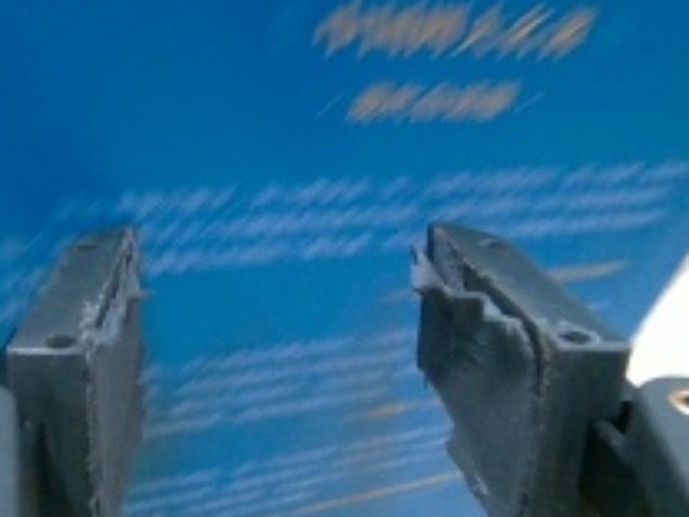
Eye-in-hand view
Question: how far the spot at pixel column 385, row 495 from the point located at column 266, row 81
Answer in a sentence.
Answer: The estimated distance from the point located at column 266, row 81 to the spot at pixel column 385, row 495 is 0.133 m.

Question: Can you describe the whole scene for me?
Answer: Two dark grey gripper jaws with worn, ragged inner pads are open in front of a blue printed surface. The white and orange-tan print on it is too motion-blurred to read. A bright white patch shows at the right edge.

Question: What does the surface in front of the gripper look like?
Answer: It is a bright blue surface with blurred lines of white and orange-tan print that looks like text.

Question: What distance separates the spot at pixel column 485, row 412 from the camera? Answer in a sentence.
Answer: Measured from the camera, the spot at pixel column 485, row 412 is 0.089 m away.

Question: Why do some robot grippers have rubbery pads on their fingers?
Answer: Soft pads add friction and give a little, so the gripper can hold things without slipping or damaging them.

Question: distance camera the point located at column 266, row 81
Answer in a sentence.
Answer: The camera's distance to the point located at column 266, row 81 comes out to 0.107 m.

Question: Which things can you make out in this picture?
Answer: Two grey gripper jaws, a blue printed surface, a white patch

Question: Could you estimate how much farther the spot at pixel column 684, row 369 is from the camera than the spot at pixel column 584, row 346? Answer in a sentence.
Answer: The spot at pixel column 684, row 369 sits deeper in the scene than the spot at pixel column 584, row 346, by 0.341 m.

